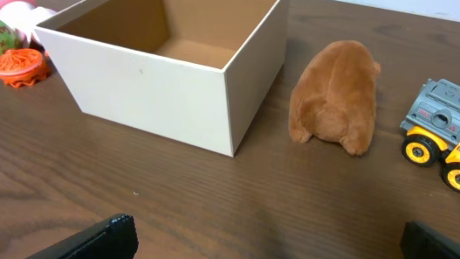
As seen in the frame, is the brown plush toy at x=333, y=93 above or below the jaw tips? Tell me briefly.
In the frame, the brown plush toy at x=333, y=93 is above the jaw tips.

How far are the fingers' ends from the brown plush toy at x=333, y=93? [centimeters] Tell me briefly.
Measured from the fingertips, the brown plush toy at x=333, y=93 is 18.2cm away.

